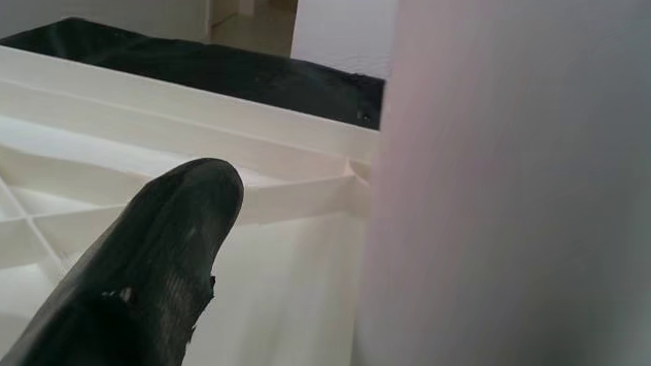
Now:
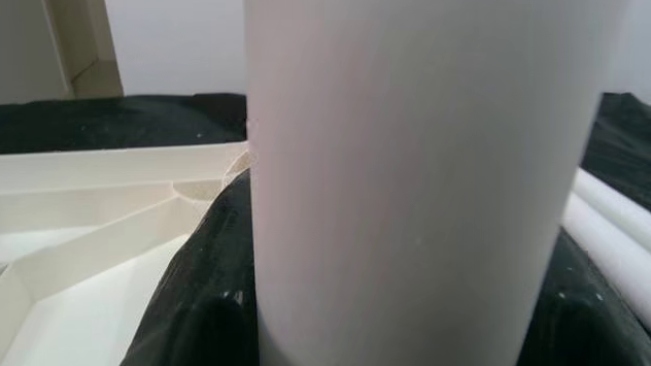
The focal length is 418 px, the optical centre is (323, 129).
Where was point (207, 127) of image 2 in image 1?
[366, 109]
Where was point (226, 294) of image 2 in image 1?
out of view
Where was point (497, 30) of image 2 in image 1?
out of view
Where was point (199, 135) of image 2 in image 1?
[359, 115]
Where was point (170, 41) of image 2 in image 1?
[358, 19]
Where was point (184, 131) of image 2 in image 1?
[345, 107]
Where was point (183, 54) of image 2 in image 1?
[367, 34]
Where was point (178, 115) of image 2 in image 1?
[342, 90]
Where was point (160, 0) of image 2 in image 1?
out of view
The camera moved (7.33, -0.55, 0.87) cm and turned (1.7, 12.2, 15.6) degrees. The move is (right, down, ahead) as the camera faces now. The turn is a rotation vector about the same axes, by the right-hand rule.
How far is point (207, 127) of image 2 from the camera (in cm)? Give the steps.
In image 1: (366, 109)
Lens distortion: small
Corrected for the turn = (366, 109) rotated by (-1.7, -12.2, -15.6) degrees = (272, 123)
Disparity in x = 272 - 207 = 65 px
Pixels from centre = 272 - 323 = -51 px
Depth = (focal length · move right - pixels from centre · move ahead) / disparity = (418 · 7.33 - (-51) · 0.87) / 65 = (3063.94 - (-44.37)) / 65 = 3108.31 / 65 = 47.8 cm
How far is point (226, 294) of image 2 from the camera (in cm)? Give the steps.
In image 1: out of view, so can't triangulate
Depth ≈ 5.6 cm
